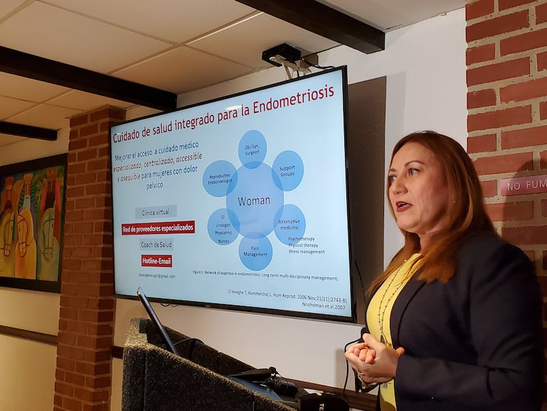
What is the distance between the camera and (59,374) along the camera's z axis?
3.61m

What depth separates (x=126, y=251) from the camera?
10.1 feet

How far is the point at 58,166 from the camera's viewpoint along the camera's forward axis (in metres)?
4.02

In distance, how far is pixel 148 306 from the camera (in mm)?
1497

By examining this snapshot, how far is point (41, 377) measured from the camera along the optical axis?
399cm

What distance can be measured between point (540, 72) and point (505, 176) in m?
0.35

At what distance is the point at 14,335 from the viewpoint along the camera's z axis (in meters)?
4.36

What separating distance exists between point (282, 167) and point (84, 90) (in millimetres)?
1300

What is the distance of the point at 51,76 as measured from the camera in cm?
270

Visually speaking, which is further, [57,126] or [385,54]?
[57,126]

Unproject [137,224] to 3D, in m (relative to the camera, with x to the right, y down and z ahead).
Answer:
(-0.79, 0.11, 3.02)

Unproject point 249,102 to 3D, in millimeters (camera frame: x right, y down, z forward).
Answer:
(-112, -482, 2453)

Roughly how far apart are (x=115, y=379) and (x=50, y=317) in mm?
938

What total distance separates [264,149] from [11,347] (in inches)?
130

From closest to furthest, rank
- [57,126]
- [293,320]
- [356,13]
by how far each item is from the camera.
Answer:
[356,13] < [293,320] < [57,126]

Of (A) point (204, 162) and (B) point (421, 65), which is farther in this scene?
(A) point (204, 162)

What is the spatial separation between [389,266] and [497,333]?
1.55 feet

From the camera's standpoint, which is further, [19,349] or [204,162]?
[19,349]

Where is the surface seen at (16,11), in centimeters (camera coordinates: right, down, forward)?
(-107, -81, 218)

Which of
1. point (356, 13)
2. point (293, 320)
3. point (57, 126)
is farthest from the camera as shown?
point (57, 126)

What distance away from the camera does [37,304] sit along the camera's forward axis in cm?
414

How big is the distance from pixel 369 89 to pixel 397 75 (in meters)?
0.15

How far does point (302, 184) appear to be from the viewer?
2246mm
